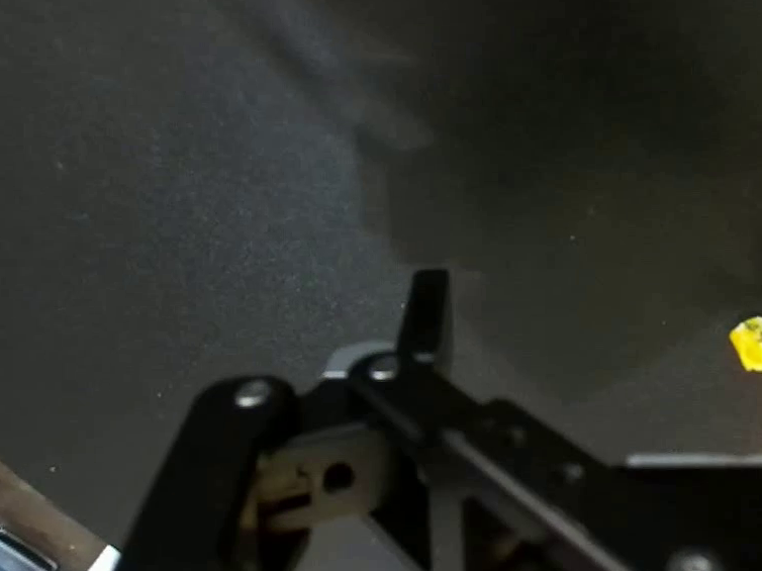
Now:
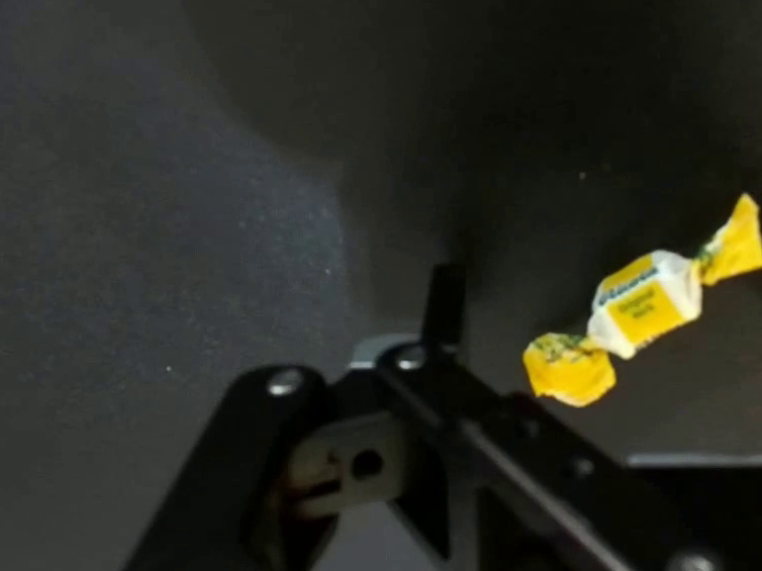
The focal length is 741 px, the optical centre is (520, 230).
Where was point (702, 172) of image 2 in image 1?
out of view
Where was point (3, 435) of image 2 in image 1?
[231, 348]
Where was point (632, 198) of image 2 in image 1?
out of view
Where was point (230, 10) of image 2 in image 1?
[552, 0]
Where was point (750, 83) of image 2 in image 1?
out of view
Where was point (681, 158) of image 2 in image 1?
out of view
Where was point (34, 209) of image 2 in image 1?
[323, 151]
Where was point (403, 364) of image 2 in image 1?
on the gripper
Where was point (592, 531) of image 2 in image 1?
on the gripper
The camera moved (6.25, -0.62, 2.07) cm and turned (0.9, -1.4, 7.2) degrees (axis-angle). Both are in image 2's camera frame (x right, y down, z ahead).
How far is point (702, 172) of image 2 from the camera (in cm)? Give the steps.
Match in image 1: out of view, so can't triangulate
Depth by eye ≈ 15.7 cm
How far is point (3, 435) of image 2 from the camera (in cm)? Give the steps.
Match in image 1: (231, 348)
Lens distortion: small
Without the rotation = (231, 348) rotated by (-0.9, 1.4, -7.2) degrees = (268, 393)
Parallax in x = 268 − 3 = 265 px
Pixels from centre = 268 − 520 = -252 px
Depth = (focal length × move right − pixels from centre × move ahead) / parallax = (741 × 6.25 − (-252) × 2.07) / 265 = (4631.25 − (-521.64)) / 265 = 5152.89 / 265 = 19.4 cm
